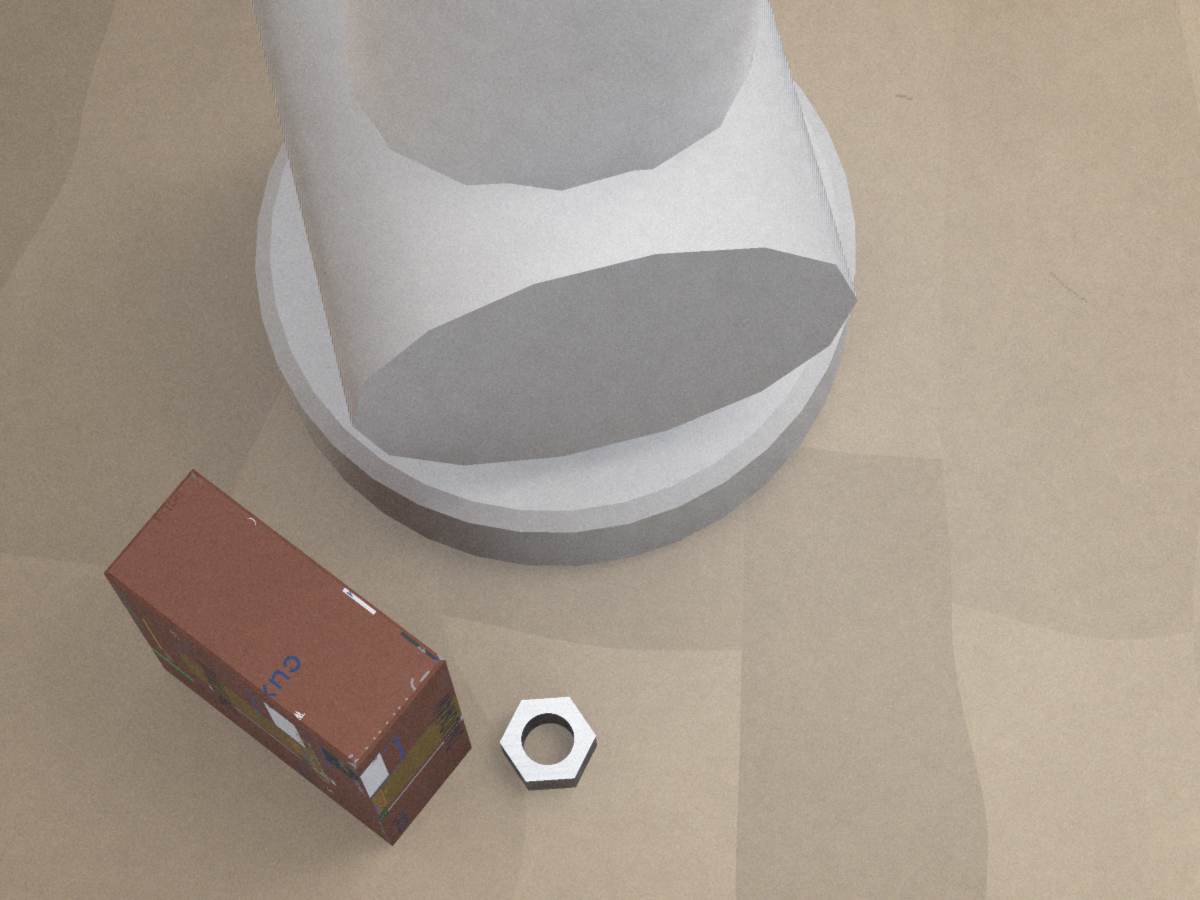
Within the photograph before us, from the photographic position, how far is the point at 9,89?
31.54 inches

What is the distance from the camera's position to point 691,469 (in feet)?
2.384

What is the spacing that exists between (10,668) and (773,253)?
0.234 meters

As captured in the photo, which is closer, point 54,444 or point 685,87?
point 685,87

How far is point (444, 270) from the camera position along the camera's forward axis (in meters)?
0.620

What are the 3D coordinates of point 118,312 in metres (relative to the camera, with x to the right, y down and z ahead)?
(-0.119, -0.034, 0.781)

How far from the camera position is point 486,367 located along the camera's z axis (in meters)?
0.646

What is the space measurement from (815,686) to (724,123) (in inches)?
6.65

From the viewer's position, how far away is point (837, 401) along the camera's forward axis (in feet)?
2.519

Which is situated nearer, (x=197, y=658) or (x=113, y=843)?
(x=197, y=658)

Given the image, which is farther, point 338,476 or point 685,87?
point 338,476

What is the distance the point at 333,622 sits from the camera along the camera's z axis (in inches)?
26.32

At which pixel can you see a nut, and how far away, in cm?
(544, 715), 73.7 cm

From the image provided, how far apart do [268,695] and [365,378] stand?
75mm

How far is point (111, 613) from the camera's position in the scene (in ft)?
2.482

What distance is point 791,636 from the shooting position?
0.749 m

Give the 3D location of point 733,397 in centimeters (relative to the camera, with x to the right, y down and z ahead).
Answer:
(3.0, -1.2, 70.1)

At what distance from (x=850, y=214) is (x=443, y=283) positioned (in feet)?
0.522
